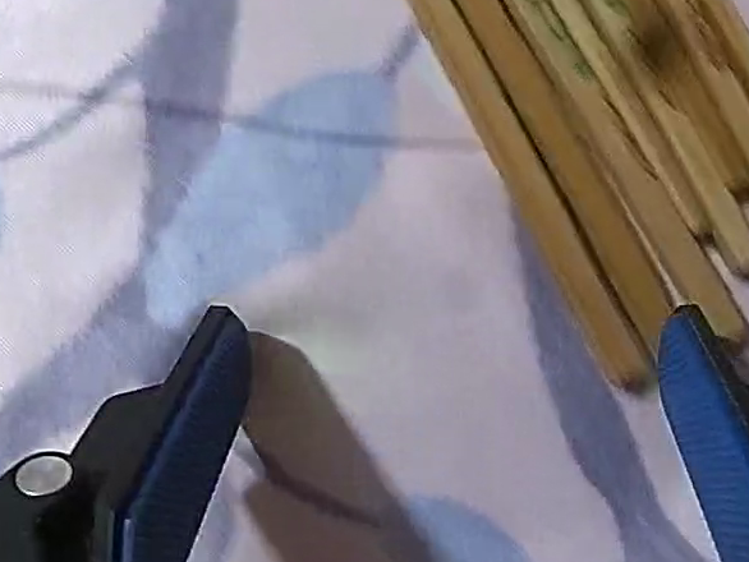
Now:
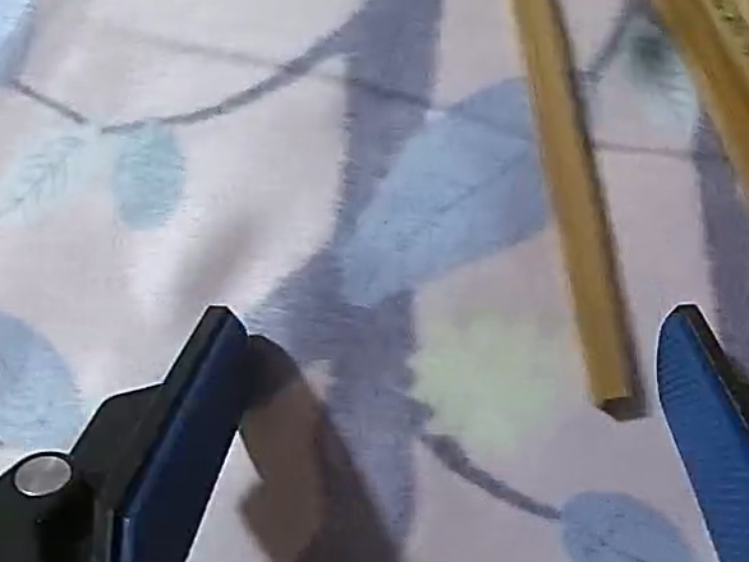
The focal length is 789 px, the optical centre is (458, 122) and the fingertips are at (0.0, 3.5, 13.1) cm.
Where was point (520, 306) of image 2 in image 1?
[320, 313]
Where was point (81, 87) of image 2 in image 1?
out of view
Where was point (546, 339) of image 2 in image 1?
[353, 343]
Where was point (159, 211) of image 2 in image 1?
out of view
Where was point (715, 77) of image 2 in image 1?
[516, 61]
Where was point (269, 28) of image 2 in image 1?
[72, 59]
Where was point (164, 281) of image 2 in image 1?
out of view
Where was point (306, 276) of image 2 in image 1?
[115, 299]
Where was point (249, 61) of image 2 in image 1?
[56, 94]
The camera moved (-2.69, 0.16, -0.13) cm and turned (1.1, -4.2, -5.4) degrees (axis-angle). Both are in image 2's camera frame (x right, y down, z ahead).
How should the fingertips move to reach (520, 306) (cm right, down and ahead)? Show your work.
Match in image 1: (320, 313)
Lens distortion: small
With the camera's turn undone = (320, 313) rotated by (-1.1, 4.2, 5.4) degrees = (360, 316)
Disparity in x = 360 - 520 = -160 px
Pixels from centre = 360 - 458 = -98 px
Depth = (focal length × move right - pixels from centre × move ahead) / disparity = (789 × (-2.69) - (-98) × (-0.13)) / (-160) = (-2122.41 - 12.74) / (-160) = -2135.15 / (-160) = 13.3 cm
Right of the camera = (x - centre x) × depth / focal length = (520 - 458) × 13.3 / 789 = 1.0 cm
Down from the camera = (y - centre y) × depth / focal length = (306 - 122) × 13.3 / 789 = 3.1 cm
From the fingertips = (right, down, depth) - fingertips = (1.0, 3.1, 13.3) - (0.0, 3.5, 13.1) = (1.0, -0.4, 0.2) cm
Between the fingers? yes
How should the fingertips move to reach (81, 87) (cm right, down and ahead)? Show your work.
Match in image 1: out of view, so can't triangulate
Depth by eye ≈ 13.9 cm
Right of the camera ≈ -7.2 cm
Down from the camera ≈ -0.7 cm
From the fingertips = (right, down, depth) - fingertips = (-7.2, -0.7, 13.9) - (0.0, 3.5, 13.1) = (-7.2, -4.2, 0.8) cm
Between the fingers? no
